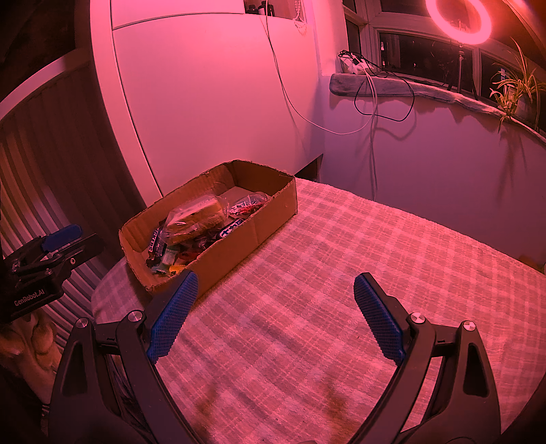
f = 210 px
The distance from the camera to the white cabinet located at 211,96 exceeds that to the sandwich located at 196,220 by 0.110 m.
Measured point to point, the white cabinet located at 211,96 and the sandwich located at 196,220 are 0.274 m apart.
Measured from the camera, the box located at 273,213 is 0.286 m away.
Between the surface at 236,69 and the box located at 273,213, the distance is 0.347 m.
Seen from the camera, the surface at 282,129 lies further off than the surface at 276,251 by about 0.286 m.
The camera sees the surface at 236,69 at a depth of 0.383 m.
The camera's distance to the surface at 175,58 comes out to 0.274 m.
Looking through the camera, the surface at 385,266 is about 0.237 m away.
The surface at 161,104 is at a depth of 0.296 m.
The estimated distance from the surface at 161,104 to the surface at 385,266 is 0.435 m.
